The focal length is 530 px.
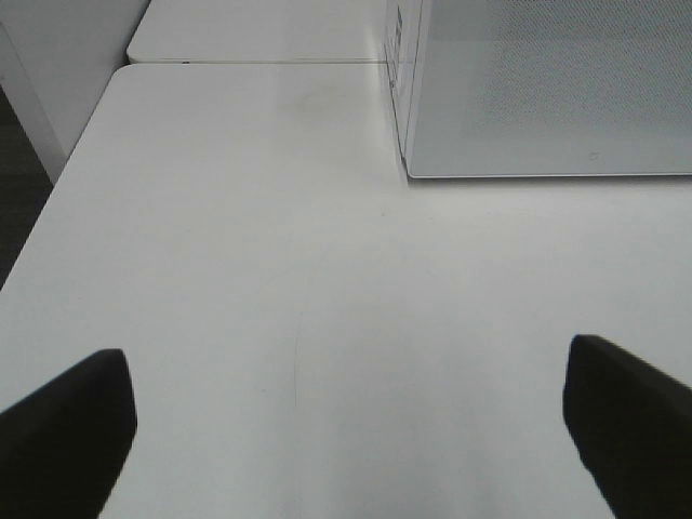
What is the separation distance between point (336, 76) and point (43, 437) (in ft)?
2.065

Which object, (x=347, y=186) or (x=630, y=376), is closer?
(x=630, y=376)

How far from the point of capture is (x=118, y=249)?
1.565 feet

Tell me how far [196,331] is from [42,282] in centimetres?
14.5

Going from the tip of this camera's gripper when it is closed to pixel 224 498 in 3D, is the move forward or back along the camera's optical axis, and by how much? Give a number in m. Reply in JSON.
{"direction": "forward", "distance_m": 0.216}

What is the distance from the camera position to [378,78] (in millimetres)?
667

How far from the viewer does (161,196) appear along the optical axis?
52.4 cm

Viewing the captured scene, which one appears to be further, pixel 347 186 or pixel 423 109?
pixel 347 186

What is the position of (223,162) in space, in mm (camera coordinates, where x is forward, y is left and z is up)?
(558, 126, 76)

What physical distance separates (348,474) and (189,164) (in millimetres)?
349

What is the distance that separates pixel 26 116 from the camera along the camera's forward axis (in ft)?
1.701

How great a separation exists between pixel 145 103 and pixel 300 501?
0.482 m

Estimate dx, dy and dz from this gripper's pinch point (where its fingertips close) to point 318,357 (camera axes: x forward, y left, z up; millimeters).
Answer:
(283, 19, -60)

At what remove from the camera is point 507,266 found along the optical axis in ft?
1.520

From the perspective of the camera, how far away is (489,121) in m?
0.474

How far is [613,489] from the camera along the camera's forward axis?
10.3 cm

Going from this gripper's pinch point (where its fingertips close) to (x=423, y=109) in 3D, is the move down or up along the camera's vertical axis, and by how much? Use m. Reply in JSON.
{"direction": "up", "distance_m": 0.141}

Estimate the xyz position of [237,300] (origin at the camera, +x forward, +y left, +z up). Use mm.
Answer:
(439, 88, -53)

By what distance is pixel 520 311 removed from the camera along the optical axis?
43.3 centimetres

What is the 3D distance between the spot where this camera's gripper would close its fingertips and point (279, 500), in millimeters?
256

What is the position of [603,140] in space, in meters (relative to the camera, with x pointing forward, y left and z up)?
(0.496, -0.239, 0.088)

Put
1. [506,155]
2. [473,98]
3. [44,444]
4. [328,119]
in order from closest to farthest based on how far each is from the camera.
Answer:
[44,444] → [473,98] → [506,155] → [328,119]

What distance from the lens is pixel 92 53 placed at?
621mm

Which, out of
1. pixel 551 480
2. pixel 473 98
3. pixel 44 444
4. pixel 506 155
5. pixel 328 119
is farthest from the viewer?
pixel 328 119

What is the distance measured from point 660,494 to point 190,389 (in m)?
0.345

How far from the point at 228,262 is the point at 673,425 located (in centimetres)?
41.1

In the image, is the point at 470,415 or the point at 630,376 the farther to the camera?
the point at 470,415
